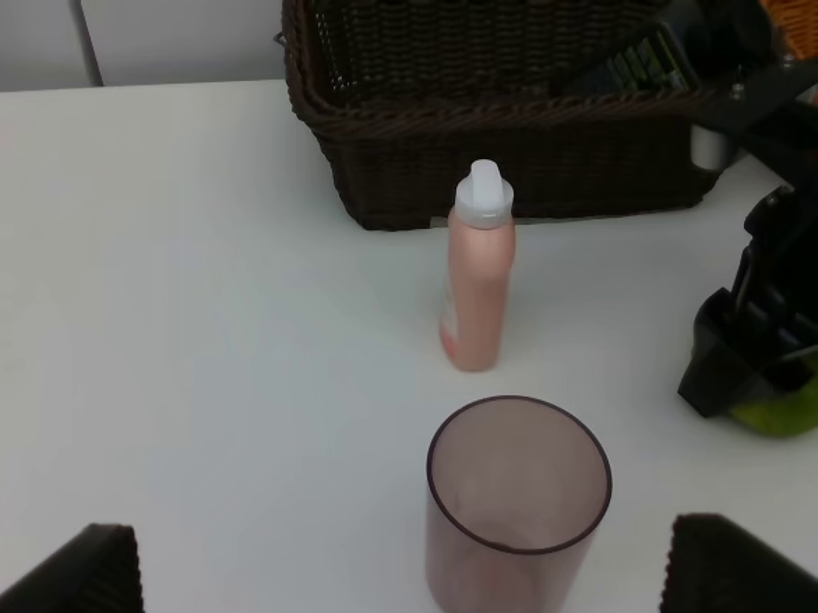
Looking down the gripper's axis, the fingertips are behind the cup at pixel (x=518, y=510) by 22.2 centimeters.
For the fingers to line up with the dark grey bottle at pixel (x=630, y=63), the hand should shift 14.7 centimeters right.
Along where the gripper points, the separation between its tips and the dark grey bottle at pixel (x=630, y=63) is 42.4 centimeters.
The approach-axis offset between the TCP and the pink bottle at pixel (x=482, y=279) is 29.5 centimeters.
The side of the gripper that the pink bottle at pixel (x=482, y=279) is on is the right.
